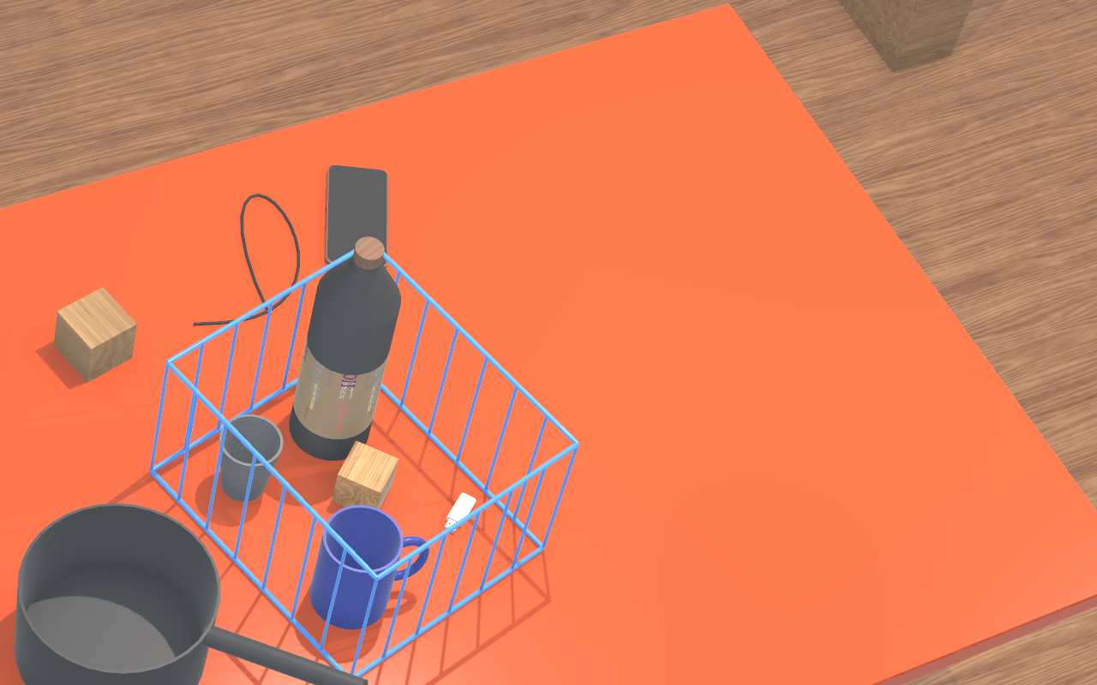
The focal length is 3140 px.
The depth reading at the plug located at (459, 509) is 337 centimeters.
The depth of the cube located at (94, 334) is 335 centimeters.
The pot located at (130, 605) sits 322 centimeters from the camera.
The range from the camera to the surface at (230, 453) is 333 centimeters.
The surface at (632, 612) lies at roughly 334 centimeters from the camera.
